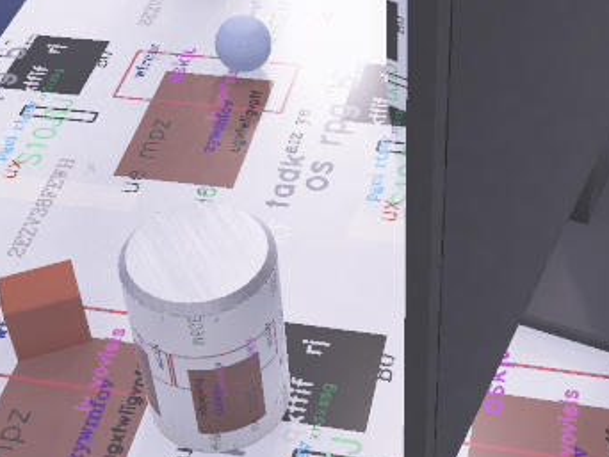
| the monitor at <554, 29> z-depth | 16 inches |
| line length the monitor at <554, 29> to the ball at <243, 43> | 16 inches |
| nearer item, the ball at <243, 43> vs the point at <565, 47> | The point at <565, 47> |
